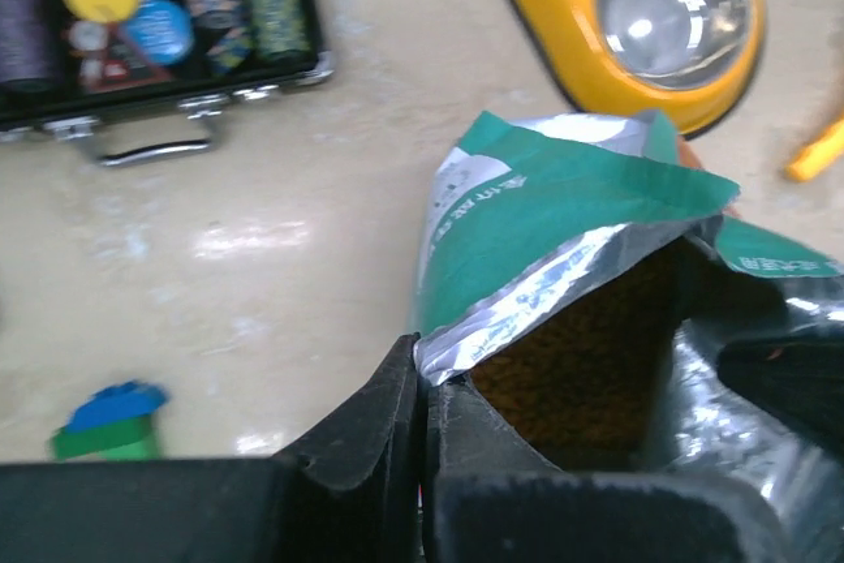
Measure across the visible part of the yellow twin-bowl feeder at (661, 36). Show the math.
Physical span: about 19.2 cm
Endpoints: (534, 36), (762, 36)
Span in the image = 762 - 534 = 228 px
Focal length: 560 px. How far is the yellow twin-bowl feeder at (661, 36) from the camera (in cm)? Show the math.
Depth = focal length * physical span / span in the image = 560 * 19.2 / 228 = 47.2 cm
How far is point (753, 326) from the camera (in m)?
0.14
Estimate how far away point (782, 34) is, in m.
0.52
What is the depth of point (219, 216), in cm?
46.0
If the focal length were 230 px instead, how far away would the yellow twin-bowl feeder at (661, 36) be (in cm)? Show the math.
Depth = focal length * physical span / span in the image = 230 * 19.2 / 228 = 19.4 cm
